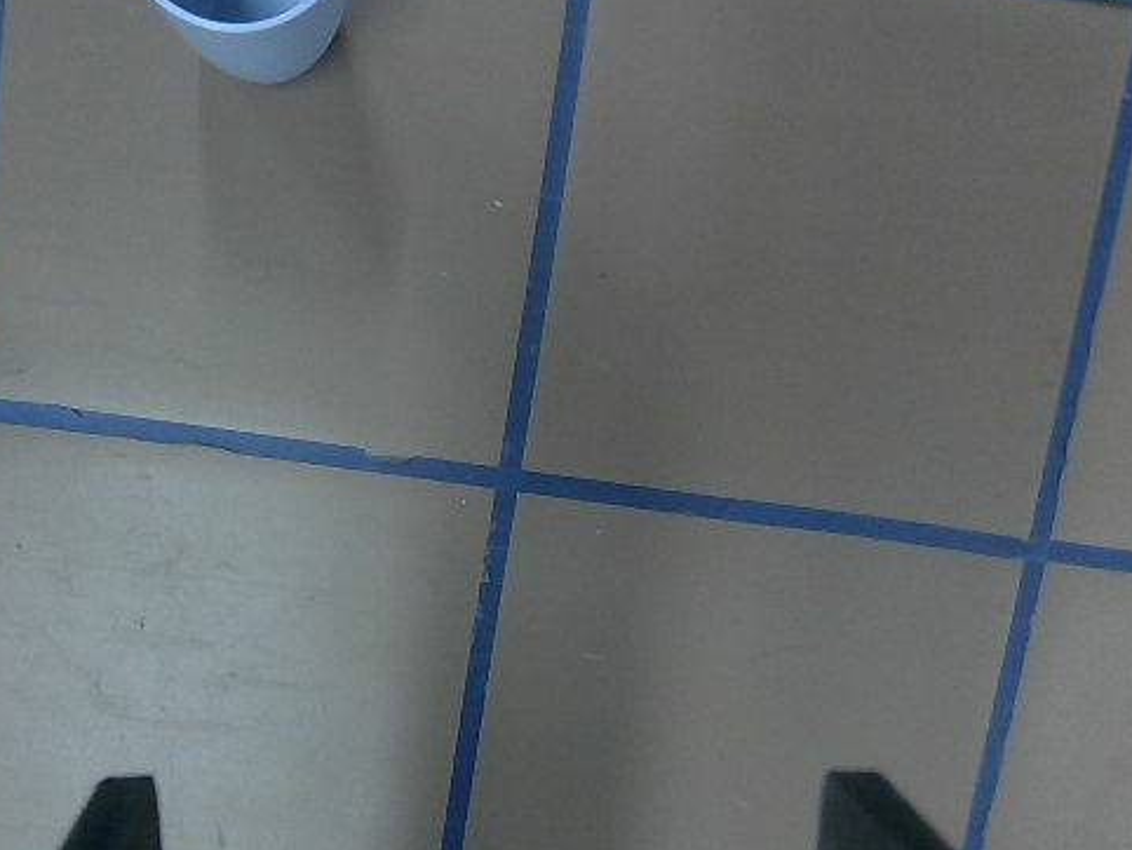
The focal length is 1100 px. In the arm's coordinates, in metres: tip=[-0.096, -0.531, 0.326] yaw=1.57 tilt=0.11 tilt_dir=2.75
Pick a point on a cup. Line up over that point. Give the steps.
Cup: at (261, 29)
Spot straight below the gripper: (422, 541)
Gap right in the picture ≈ -0.053 m
Gap up in the picture ≈ 0.184 m
Picture right, in the arm's axes = (cos(yaw), sin(yaw)) = (cos(1.57), sin(1.57)) = (0.001, 1.000)
Picture up, in the arm's axes = (-sin(yaw), cos(yaw)) = (-1.000, 0.001)
Move = gap right × picture right + gap up × picture up = -0.053 × (0.001, 1.000) + 0.184 × (-1.000, 0.001) = (-0.184, -0.053) m
New position = tip + move = (-0.096, -0.531) + (-0.184, -0.053) = (-0.280, -0.584) m
Distance to move = √((-0.184)² + (-0.053)²) = 0.191 m
Lined up to begin with (within 0.02 m)? 0.191 ≥ 0.02, so no
